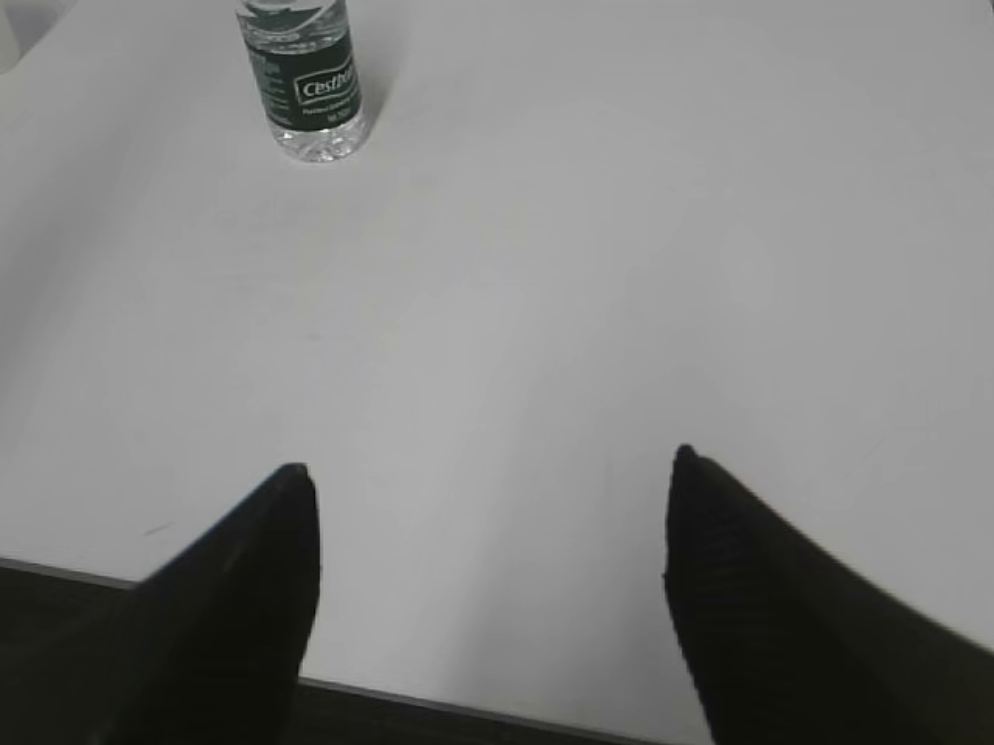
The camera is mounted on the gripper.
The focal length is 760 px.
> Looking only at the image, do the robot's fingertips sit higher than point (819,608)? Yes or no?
Yes.
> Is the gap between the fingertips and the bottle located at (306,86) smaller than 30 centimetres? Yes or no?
No.
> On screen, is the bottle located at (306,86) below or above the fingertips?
Above.
